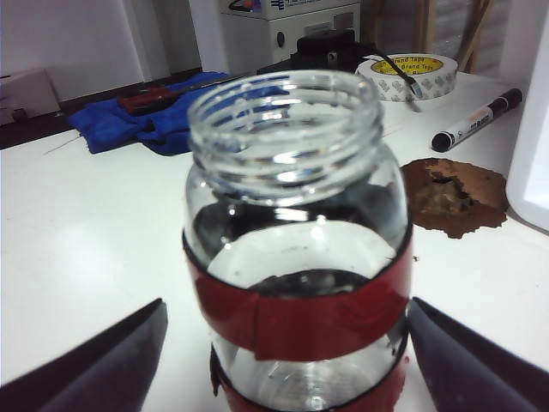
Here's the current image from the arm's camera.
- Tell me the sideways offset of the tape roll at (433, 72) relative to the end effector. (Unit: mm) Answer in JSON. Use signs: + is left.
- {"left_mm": -176}
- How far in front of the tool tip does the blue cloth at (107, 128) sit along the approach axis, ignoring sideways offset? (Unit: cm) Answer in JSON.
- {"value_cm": 34.1}
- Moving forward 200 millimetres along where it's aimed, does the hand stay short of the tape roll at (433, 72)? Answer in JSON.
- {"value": true}
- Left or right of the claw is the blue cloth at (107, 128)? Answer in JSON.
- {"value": "left"}
